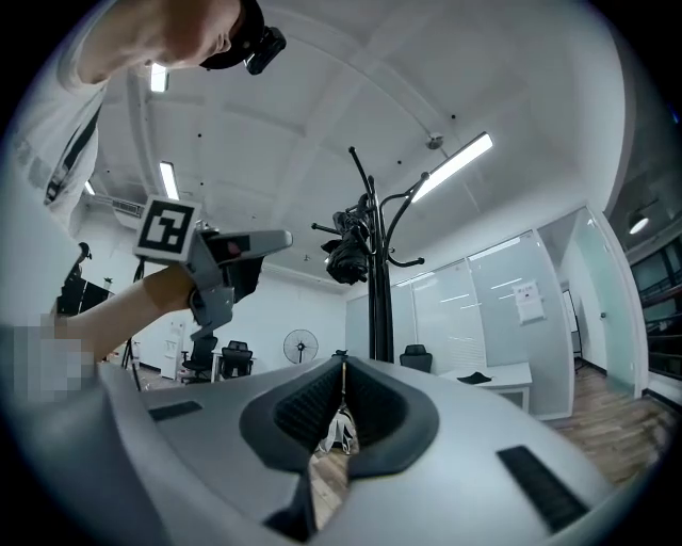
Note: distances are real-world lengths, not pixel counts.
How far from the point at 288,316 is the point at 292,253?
1.66 m

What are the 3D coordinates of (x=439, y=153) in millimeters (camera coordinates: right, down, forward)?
(1580, -1972, 2017)

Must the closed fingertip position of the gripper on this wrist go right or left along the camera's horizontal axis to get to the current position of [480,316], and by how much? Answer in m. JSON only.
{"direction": "right", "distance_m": 2.015}

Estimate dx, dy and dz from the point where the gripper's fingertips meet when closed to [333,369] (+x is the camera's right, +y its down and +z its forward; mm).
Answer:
(1, 8, -13)

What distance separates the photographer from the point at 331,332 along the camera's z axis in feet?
14.20

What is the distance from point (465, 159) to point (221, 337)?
205.67 inches

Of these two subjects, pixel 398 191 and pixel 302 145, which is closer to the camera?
pixel 302 145

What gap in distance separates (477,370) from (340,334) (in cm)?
341.1

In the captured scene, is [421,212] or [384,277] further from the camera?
[421,212]

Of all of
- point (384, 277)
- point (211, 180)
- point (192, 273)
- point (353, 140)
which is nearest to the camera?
point (192, 273)

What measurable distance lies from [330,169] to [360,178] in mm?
577

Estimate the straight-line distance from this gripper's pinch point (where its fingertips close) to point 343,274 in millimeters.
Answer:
263

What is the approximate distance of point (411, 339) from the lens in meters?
2.73

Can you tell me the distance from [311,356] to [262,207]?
3798 millimetres

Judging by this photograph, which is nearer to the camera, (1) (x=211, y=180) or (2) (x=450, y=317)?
(2) (x=450, y=317)

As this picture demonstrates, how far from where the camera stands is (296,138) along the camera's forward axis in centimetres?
207.1

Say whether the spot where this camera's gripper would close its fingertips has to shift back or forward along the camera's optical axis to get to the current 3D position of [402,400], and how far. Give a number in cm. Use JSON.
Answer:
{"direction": "back", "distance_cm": 5.2}

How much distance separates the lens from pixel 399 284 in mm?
3373

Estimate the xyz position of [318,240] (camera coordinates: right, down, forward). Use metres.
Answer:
(-0.684, -0.933, 4.398)

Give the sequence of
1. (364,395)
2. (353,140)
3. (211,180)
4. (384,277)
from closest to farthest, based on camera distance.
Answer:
(364,395)
(384,277)
(353,140)
(211,180)

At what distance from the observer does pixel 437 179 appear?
163.4 cm

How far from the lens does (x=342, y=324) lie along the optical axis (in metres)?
4.56

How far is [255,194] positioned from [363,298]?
3649mm

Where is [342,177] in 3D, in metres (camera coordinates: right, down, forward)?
(0.000, -1.797, 2.733)

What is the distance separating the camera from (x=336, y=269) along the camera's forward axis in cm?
35.7

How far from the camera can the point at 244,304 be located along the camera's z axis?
353.0cm

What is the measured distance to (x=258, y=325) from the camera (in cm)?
350.7
